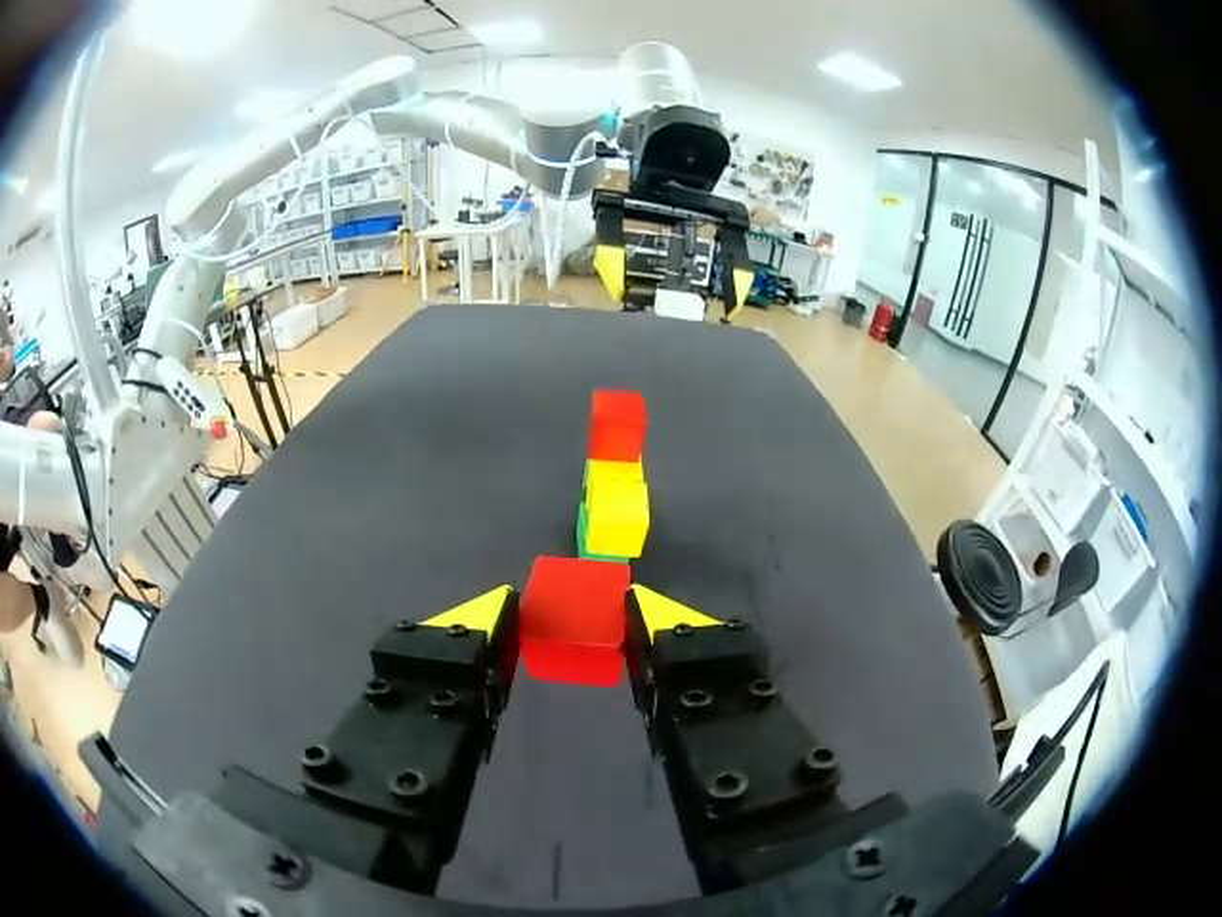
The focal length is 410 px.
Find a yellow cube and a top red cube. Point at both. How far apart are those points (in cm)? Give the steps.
Yellow cube: pixel (617, 501), depth ~ 20.8 cm
Top red cube: pixel (617, 415), depth ~ 22.1 cm
Gap in the image plane ~ 4.6 cm
Depth gap = 22.1 - 20.8 = 1.3 cm
Straight-line distance = sqrt(gap in the image plane**2 + depth gap**2) = sqrt(4.6**2 + 1.3**2) = 4.8 cm
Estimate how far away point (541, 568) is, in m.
0.113
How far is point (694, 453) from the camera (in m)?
0.394
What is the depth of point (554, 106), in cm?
31.5
